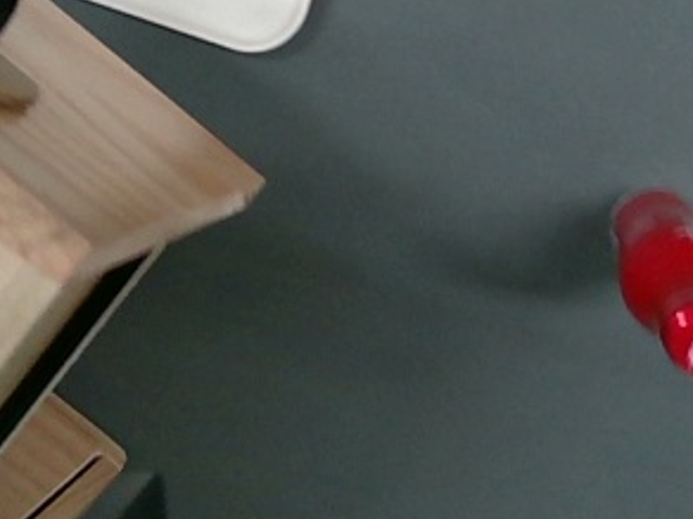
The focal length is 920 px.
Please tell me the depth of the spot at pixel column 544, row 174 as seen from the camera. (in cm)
51.8
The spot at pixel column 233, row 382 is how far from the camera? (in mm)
594
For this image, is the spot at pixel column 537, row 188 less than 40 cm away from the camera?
No.
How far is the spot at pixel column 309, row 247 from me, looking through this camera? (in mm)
560
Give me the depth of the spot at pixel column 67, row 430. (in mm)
594
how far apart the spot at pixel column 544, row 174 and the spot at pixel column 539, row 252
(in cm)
4.7
